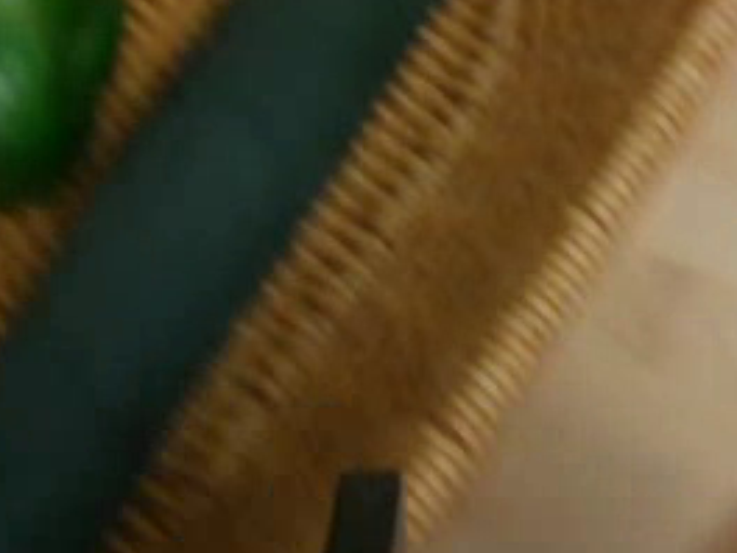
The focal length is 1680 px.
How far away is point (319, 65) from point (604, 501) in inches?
4.07

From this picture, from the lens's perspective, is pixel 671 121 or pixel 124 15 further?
pixel 124 15

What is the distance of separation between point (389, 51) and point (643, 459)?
97 mm

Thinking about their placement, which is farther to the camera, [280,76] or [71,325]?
[280,76]

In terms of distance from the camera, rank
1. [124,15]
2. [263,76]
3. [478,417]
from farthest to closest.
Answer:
[124,15] → [263,76] → [478,417]

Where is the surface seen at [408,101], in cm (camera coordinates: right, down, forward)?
(0.9, -3.7, 36.3)

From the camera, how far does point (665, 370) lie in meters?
0.346

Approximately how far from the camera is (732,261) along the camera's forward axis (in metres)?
0.354

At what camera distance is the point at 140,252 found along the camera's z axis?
0.295 m

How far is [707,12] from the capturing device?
0.293 m

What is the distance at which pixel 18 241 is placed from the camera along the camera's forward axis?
1.151ft

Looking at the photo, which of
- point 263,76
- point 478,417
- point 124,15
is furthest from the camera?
point 124,15

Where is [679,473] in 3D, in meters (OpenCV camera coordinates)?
(0.063, 0.040, 0.338)

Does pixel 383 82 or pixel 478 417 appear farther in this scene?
pixel 383 82

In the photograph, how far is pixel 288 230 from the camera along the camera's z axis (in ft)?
1.032

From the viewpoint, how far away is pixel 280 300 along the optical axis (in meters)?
0.346

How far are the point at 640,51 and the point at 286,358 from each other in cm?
9.4

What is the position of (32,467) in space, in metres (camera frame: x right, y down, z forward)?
(-0.053, 0.031, 0.275)

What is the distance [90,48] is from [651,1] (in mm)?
112

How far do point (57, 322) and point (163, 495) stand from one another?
59 mm

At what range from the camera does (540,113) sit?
1.160 feet

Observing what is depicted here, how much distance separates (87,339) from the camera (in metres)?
0.287

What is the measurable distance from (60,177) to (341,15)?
66 millimetres
